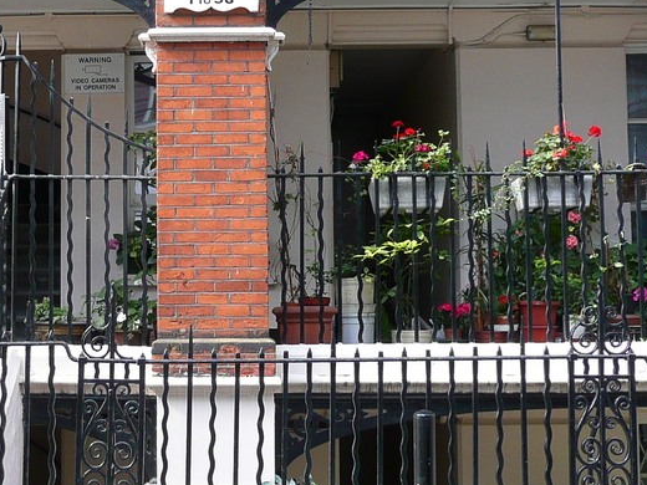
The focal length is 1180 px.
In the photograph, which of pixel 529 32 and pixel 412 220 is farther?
pixel 529 32

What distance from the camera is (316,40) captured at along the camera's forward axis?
10.9 m

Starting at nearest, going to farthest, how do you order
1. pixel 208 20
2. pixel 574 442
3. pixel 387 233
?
pixel 574 442, pixel 208 20, pixel 387 233

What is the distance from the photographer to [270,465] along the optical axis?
773cm

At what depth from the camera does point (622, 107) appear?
11.0 m

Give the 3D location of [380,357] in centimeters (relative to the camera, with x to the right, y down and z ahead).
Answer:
(27, 57, 595)

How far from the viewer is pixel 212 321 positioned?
301 inches

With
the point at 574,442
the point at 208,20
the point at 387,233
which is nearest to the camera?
the point at 574,442

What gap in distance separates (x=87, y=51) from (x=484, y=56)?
367 centimetres

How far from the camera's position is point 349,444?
438 inches

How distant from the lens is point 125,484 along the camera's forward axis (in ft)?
25.7

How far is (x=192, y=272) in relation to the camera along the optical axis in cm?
765

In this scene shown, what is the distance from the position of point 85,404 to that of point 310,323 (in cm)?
181

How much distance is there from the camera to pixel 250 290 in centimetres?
767

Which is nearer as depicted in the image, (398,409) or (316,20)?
(398,409)

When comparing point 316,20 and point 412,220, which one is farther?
point 316,20

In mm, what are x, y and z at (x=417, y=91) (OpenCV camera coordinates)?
(1049, -1704, 13407)

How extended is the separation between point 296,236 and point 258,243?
285 cm

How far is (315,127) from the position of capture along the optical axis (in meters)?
10.9

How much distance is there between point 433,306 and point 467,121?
3785 millimetres

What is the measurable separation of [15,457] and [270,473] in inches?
66.0

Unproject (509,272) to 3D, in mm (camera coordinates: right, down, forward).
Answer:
(1185, 191, 7763)

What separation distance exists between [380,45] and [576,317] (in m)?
3.67
